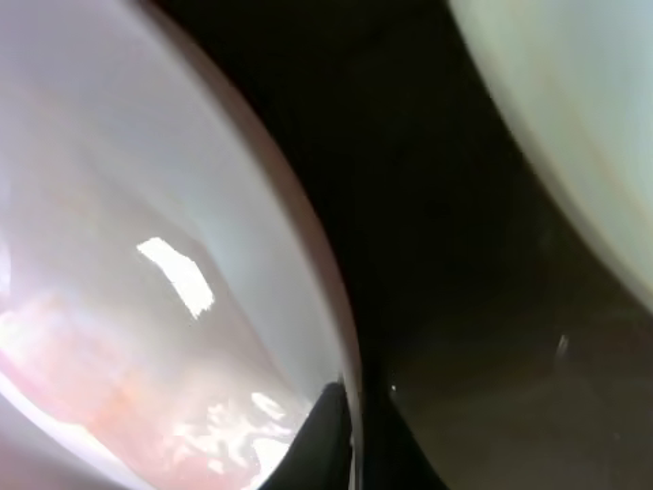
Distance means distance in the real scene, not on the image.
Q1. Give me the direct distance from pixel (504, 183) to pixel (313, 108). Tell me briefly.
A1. As the crow flies, pixel (504, 183) to pixel (313, 108) is 3.6 cm.

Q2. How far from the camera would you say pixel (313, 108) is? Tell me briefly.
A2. The depth at pixel (313, 108) is 7.9 cm.

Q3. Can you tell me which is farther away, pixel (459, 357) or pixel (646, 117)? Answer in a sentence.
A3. Checking pixel (459, 357) against pixel (646, 117), the farther from the camera turns out to be pixel (459, 357).

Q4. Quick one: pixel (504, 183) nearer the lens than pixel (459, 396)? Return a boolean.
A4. True

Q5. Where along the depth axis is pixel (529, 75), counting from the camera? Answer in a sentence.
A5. The estimated depth of pixel (529, 75) from the camera is 6.4 cm.

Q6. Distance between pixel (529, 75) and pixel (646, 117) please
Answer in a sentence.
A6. The vector from pixel (529, 75) to pixel (646, 117) has a length of 1.7 cm.

